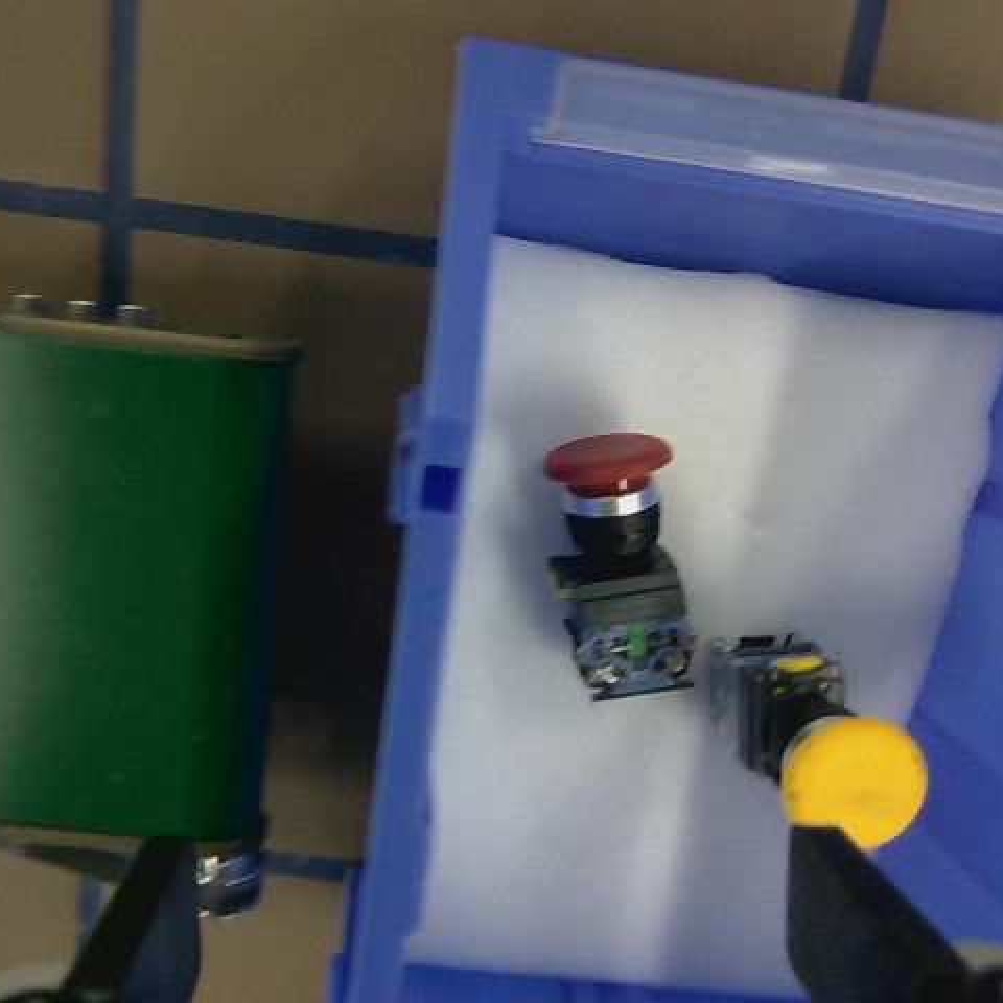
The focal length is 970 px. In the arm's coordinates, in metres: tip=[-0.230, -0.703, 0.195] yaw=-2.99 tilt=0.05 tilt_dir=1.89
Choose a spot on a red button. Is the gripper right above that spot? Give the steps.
Red button: pixel (611, 464)
Spot straight below the gripper: (446, 593)
Gap right in the picture ≈ 0.048 m
Gap up in the picture ≈ 0.047 m
Picture right, in the arm's axes = (cos(yaw), sin(yaw)) = (cos(-2.99), sin(-2.99)) = (-0.989, -0.151)
Picture up, in the arm's axes = (-sin(yaw), cos(yaw)) = (0.151, -0.989)
Move = gap right · picture right + gap up · picture up = 0.048 · (-0.989, -0.151) + 0.047 · (0.151, -0.989) = (-0.040, -0.054) m
Goal = tip + move = (-0.230, -0.703) + (-0.040, -0.054) = (-0.270, -0.757) m
Distance to move = √((-0.040)² + (-0.054)²) = 0.067 m
Lined up (within 0.02 m)? 0.067 ≥ 0.02, so no
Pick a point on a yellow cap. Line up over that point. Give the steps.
Yellow cap: pixel (857, 778)
Spot straight below the gripper: (446, 593)
Gap right in the picture ≈ 0.106 m
Gap up in the picture ≈ -0.033 m
Picture right, in the arm's axes = (cos(yaw), sin(yaw)) = (cos(-2.99), sin(-2.99)) = (-0.989, -0.151)
Picture up, in the arm's axes = (-sin(yaw), cos(yaw)) = (0.151, -0.989)
Move = gap right · picture right + gap up · picture up = 0.106 · (-0.989, -0.151) + (-0.033) · (0.151, -0.989) = (-0.110, 0.017) m
Goal = tip + move = (-0.230, -0.703) + (-0.110, 0.017) = (-0.340, -0.686) m
Distance to move = √((-0.110)² + 0.017²) = 0.111 m
Lined up before moving (within 0.02 m)? 0.111 ≥ 0.02, so no
